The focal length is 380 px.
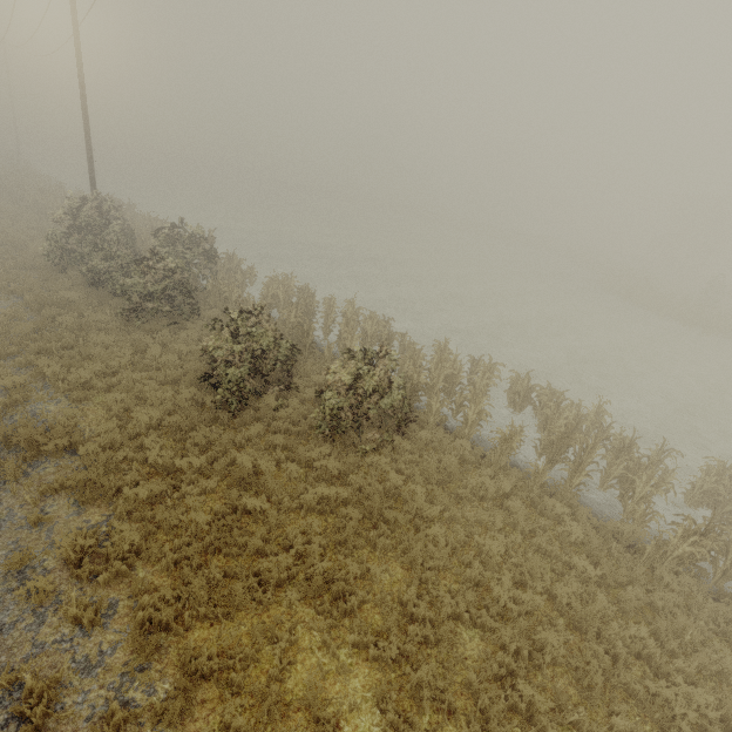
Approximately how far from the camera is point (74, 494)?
25.9 feet

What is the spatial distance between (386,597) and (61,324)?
48.8ft

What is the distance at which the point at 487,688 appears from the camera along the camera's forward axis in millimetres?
6183

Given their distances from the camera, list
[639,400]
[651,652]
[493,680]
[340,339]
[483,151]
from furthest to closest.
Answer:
[483,151] → [639,400] → [340,339] → [651,652] → [493,680]

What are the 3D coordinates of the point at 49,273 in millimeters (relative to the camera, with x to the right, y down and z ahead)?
(-14451, -4222, 17314)

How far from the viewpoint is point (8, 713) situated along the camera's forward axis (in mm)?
4920

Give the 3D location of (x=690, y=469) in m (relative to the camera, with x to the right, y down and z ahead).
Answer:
(11.48, 3.66, 13.16)

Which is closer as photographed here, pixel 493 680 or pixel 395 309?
pixel 493 680

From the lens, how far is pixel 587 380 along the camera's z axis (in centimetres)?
1861

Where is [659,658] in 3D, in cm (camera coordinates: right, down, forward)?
(540, 537, 684)

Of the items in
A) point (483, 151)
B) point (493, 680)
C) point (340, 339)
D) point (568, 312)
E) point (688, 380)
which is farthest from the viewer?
point (483, 151)

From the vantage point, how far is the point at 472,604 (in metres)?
7.16

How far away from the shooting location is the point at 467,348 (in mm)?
19510

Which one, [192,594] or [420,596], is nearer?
[192,594]

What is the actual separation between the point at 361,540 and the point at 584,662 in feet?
14.9

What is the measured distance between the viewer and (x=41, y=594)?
236 inches

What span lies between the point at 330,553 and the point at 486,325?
61.7 feet

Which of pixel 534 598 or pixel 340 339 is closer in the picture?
pixel 534 598

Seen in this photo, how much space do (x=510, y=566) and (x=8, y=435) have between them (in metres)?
11.8

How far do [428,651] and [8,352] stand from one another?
14147 mm

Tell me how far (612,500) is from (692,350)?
2302 cm
